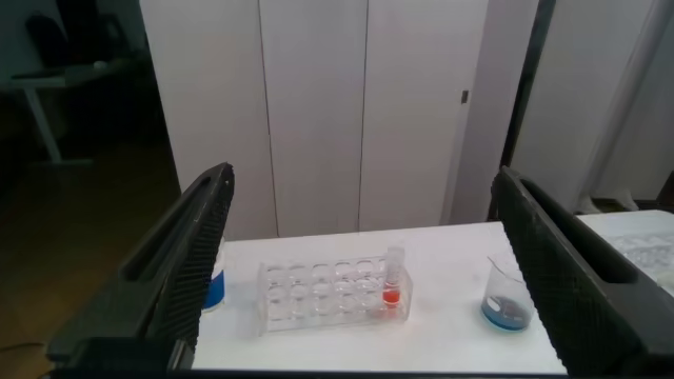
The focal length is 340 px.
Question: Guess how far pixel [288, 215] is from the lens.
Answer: approximately 5.4 ft

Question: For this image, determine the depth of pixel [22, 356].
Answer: approximately 4.4 ft

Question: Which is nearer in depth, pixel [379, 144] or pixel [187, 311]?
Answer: pixel [187, 311]

